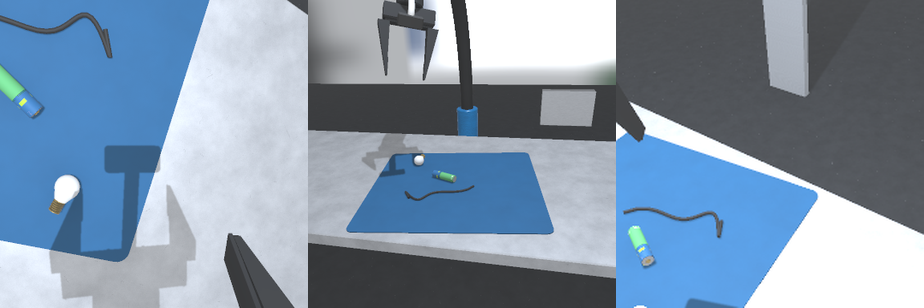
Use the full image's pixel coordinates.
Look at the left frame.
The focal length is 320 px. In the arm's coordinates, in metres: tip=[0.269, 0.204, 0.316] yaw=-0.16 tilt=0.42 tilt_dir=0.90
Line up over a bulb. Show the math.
Bulb: at (64, 192)
Going straight down, the gripper lands at: (79, 154)
Error right in the image: about -0.019 m
Error up in the image: about -0.037 m
Image right, in the arm's axes = (cos(yaw), sin(yaw)) = (cos(-0.16), sin(-0.16)) = (0.987, -0.159)
Image up, in the arm's axes = (-sin(yaw), cos(yaw)) = (0.159, 0.987)
Move = error right * image right + error up * image up = -0.019 * (0.987, -0.159) + (-0.037) * (0.159, 0.987) = (-0.025, -0.033) m
Goal = tip + move = (0.269, 0.204) + (-0.025, -0.033) = (0.244, 0.171) m
Distance to move = sqrt((-0.025)^2 + (-0.033)^2) = 0.041 m
Lined up to begin with (within 0.02 m)? 0.041 >= 0.02, so no
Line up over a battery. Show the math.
Battery: at (11, 88)
Going straight down, the gripper lands at: (79, 154)
Error right in the image: about -0.065 m
Error up in the image: about 0.074 m
Image right, in the arm's axes = (cos(yaw), sin(yaw)) = (cos(-0.16), sin(-0.16)) = (0.987, -0.159)
Image up, in the arm's axes = (-sin(yaw), cos(yaw)) = (0.159, 0.987)
Move = error right * image right + error up * image up = -0.065 * (0.987, -0.159) + 0.074 * (0.159, 0.987) = (-0.052, 0.083) m
Goal = tip + move = (0.269, 0.204) + (-0.052, 0.083) = (0.217, 0.287) m
Distance to move = sqrt((-0.052)^2 + 0.083^2) = 0.098 m
Lined up to begin with (within 0.02 m)? 0.098 >= 0.02, so no
